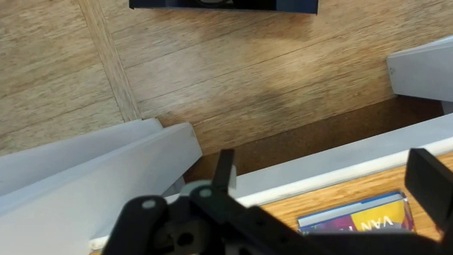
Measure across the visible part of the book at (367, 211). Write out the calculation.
True span ≈ 13.4 cm
Endpoints: (312, 213), (410, 211)
Apparent span = √((410 − 312)² + (213 − 211)²) = 98 px
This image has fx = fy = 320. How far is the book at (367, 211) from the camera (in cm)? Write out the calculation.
Distance from the camera = focal length × true span / apparent span = 320 × 13.4 / 98 = 43.8 cm
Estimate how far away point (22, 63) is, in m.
1.230
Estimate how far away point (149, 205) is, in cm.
10.6
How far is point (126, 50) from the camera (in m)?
1.197
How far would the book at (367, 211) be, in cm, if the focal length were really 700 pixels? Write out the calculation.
Distance from the camera = focal length × true span / apparent span = 700 × 13.4 / 98 = 95.7 cm
